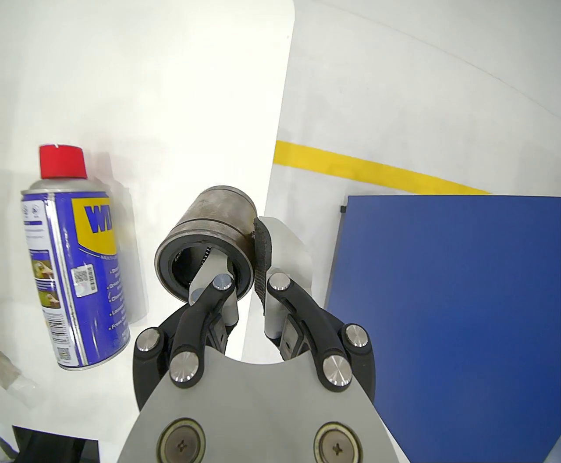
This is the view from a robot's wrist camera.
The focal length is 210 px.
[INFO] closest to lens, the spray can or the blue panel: the spray can
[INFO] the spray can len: 18.6 centimeters
